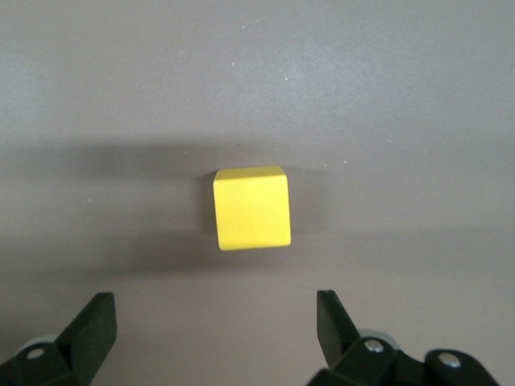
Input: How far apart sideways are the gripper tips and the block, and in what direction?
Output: 20 millimetres to the right.
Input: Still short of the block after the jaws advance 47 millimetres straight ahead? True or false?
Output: True.
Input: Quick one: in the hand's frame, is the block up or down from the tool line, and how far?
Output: 31 millimetres up.
